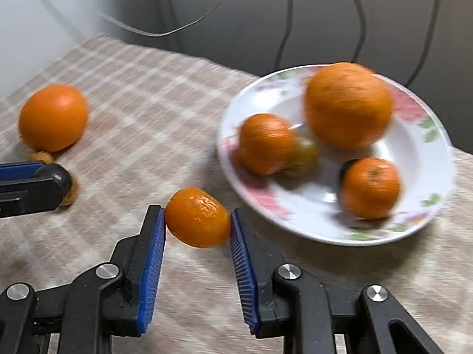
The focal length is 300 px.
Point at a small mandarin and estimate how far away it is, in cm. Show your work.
Position in the image: (197, 224)
Endpoints: (170, 199), (226, 240)
Span in pixels = sqrt((226 - 170)^2 + (240 - 199)^2) = 69 px
True span: about 2.8 cm
Depth = focal length * true span / span in pixels = 300 * 2.8 / 69 = 12.2 cm
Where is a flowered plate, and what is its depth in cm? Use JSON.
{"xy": [428, 174], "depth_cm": 15.6}
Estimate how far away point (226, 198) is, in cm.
20.7
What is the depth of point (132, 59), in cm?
39.2
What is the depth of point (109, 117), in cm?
30.2
